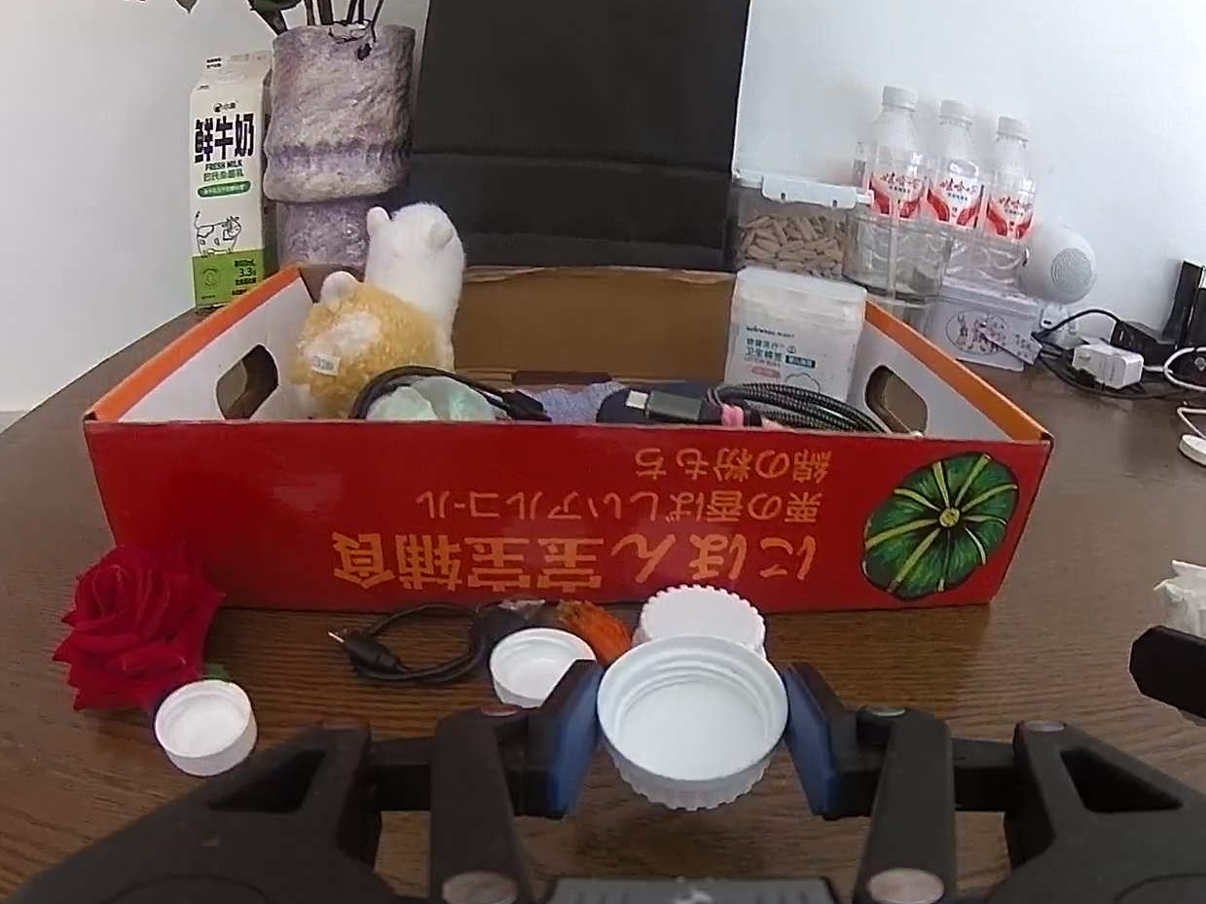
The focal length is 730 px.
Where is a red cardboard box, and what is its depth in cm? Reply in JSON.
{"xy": [303, 513], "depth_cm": 19.4}
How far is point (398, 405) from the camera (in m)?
0.226
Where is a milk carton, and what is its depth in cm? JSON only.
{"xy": [227, 240], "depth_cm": 51.2}
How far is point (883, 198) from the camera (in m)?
0.583
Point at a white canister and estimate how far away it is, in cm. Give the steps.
Location: (795, 329)
Opposite edges: (730, 323), (858, 342)
Span in the image = √((858 − 730)² + (342 − 323)²) = 129 px
Real span ≈ 6.4 cm
Depth = focal length × real span / span in the image = 730 × 6.4 / 129 = 36.2 cm
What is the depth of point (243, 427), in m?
0.177
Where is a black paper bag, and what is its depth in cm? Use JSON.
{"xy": [584, 56], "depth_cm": 47.1}
